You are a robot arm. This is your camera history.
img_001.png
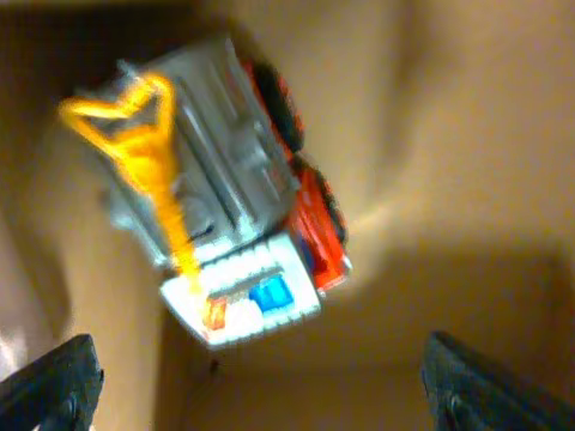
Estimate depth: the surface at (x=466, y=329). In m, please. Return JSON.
{"value_m": 0.199}

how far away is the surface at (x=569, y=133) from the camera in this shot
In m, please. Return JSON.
{"value_m": 0.157}

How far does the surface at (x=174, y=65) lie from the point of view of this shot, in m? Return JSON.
{"value_m": 0.086}

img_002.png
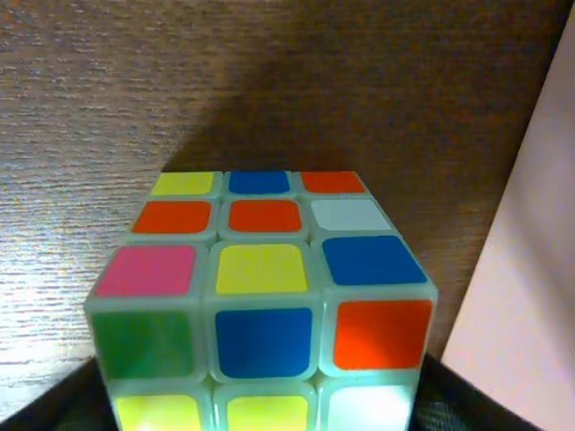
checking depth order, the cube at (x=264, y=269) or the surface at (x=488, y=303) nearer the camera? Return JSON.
{"value": "cube at (x=264, y=269)"}

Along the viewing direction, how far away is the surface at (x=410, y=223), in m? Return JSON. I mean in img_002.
{"value_m": 0.121}

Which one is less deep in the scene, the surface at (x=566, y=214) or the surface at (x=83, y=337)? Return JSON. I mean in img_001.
{"value": "surface at (x=83, y=337)"}

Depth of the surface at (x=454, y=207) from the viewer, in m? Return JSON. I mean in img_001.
{"value_m": 0.172}

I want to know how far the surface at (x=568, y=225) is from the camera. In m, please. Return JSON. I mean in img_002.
{"value_m": 0.093}

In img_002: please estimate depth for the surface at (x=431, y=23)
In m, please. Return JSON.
{"value_m": 0.096}

